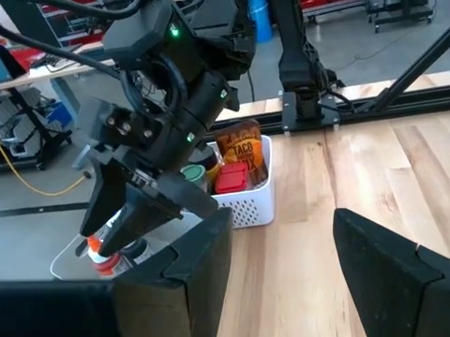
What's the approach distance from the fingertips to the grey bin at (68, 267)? 25 centimetres.
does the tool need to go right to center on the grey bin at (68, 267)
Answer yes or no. No.
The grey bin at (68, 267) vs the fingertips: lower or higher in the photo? Lower.
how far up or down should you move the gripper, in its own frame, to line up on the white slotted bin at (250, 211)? Down: 16 centimetres.
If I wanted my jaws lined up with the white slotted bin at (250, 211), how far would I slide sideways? Left: 2 centimetres.
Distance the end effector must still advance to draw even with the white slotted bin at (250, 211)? 32 centimetres.
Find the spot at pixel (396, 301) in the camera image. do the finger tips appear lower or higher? Higher.
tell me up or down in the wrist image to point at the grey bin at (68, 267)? Down.
